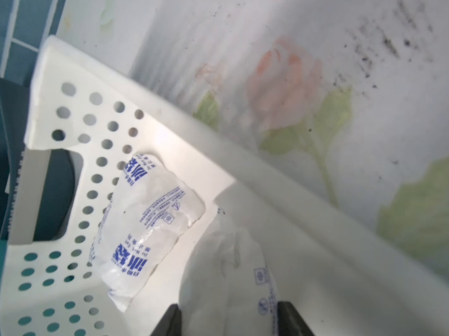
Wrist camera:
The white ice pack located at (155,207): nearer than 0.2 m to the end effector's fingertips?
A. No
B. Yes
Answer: B
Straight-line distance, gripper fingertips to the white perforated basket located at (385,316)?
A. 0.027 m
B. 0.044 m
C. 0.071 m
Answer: C
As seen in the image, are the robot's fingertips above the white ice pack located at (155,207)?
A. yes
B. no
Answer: B
